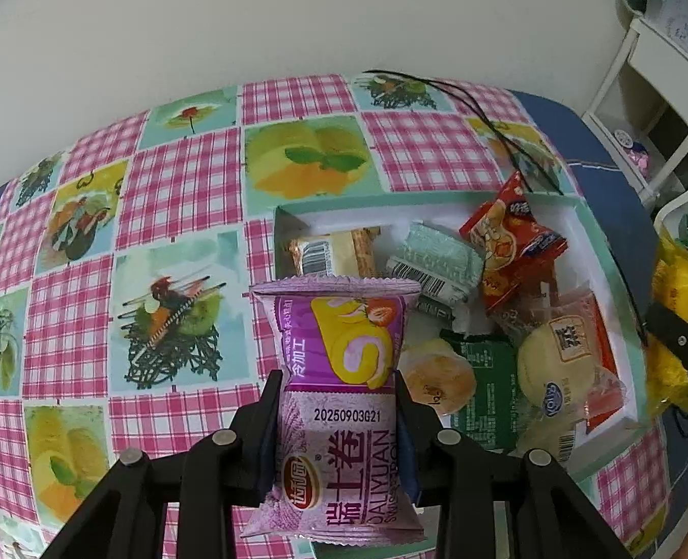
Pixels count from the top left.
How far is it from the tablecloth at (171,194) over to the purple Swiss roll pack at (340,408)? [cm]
Close to 25.2 centimeters.
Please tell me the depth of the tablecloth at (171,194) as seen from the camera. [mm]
Estimated at 245 millimeters.
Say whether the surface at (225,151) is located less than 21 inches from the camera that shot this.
Yes.
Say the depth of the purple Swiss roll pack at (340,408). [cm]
Estimated at 8.4 centimeters.
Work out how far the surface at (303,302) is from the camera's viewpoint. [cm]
9.9 centimeters or so.
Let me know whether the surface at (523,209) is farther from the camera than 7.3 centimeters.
Yes.
